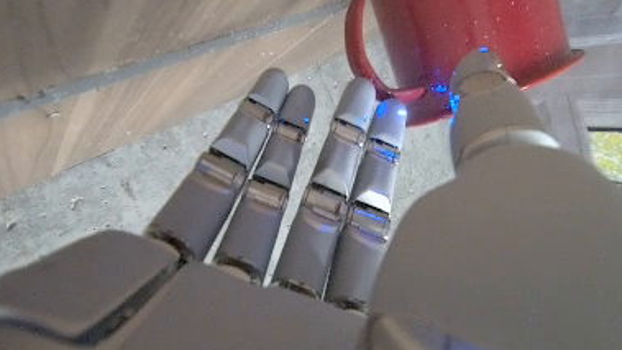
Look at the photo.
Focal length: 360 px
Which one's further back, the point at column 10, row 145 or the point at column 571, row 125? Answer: point at column 571, row 125
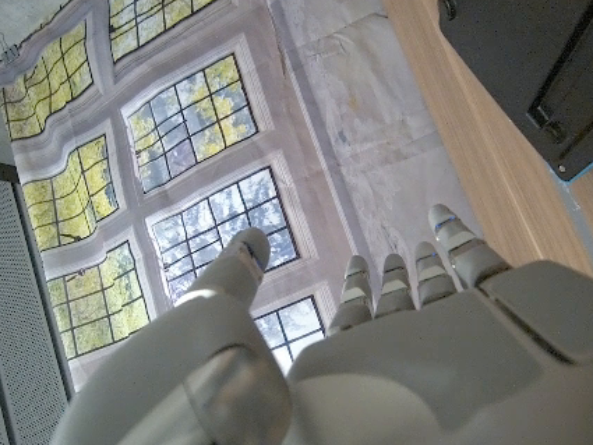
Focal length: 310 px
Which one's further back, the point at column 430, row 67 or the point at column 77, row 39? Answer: point at column 77, row 39
